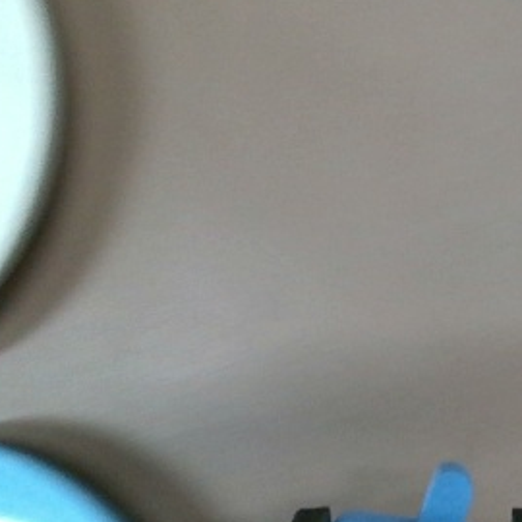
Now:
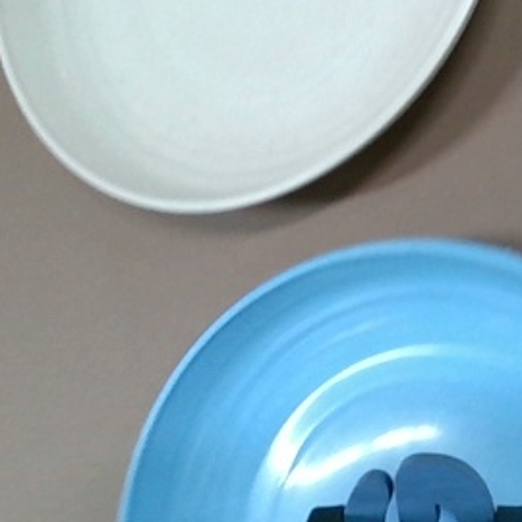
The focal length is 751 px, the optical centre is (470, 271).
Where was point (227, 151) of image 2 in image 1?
out of view
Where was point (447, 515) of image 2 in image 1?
moved
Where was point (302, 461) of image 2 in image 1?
out of view
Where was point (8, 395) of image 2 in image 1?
out of view
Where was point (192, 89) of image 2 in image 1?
out of view
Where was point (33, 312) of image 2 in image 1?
out of view
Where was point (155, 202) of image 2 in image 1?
out of view
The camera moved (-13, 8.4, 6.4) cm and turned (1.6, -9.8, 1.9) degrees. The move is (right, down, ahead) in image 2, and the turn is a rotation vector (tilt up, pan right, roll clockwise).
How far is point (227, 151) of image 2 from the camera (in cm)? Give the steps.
Same point in image 1: out of view, so can't triangulate
Depth ≈ 25.6 cm
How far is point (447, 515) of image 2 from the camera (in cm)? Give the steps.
Same point in image 1: it moved, so can't triangulate
Depth ≈ 15.0 cm
